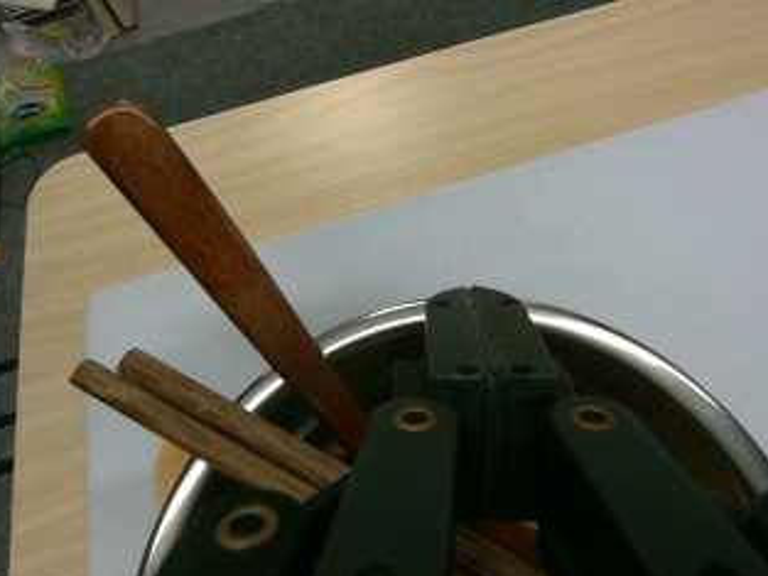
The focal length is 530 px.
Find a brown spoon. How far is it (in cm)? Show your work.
Position in the image: (133, 148)
Endpoints: (211, 294), (256, 256)
Size in the image = sqrt((256 - 211)^2 + (294 - 256)^2) = 59 px
True size: about 1.3 cm
Distance from the camera = focal length * true size / size in the image = 530 * 1.3 / 59 = 11.7 cm
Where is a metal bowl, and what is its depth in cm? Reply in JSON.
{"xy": [612, 366], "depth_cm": 12.3}
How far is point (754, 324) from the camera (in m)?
0.173
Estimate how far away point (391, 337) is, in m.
0.114
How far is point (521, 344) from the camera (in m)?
0.088
